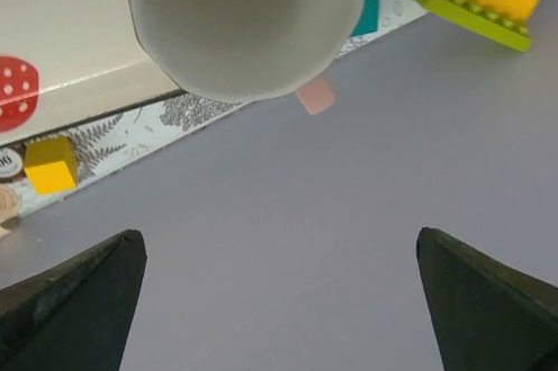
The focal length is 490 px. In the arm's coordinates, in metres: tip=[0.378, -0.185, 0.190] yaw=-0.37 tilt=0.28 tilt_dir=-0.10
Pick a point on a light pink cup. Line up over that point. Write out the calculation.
Light pink cup: pixel (255, 59)
Where the gripper would land: (236, 106)
Offset right in the picture ≈ 0.012 m
Offset up in the picture ≈ 0.011 m
Picture right, in the arm's axes = (cos(yaw), sin(yaw)) = (cos(-0.37), sin(-0.37)) = (0.932, -0.362)
Picture up, in the arm's axes = (-sin(yaw), cos(yaw)) = (0.362, 0.932)
Move = offset right × picture right + offset up × picture up = 0.012 × (0.932, -0.362) + 0.011 × (0.362, 0.932) = (0.015, 0.006) m
Target = tip + move = (0.378, -0.185) + (0.015, 0.006) = (0.393, -0.179) m
Distance to move = √(0.015² + 0.006²) = 0.016 m
Lined up before the move (within 0.02 m)? 0.016 < 0.02, so yes
